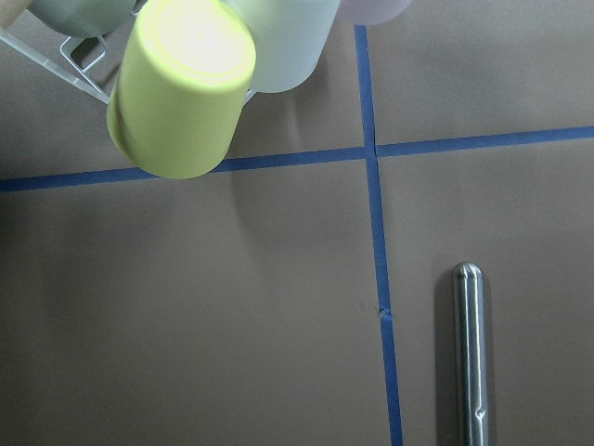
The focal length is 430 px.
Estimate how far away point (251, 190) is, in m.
0.35
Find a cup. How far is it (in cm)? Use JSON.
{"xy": [187, 70], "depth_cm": 19.3}
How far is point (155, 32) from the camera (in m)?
0.19
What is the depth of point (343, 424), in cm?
36.0
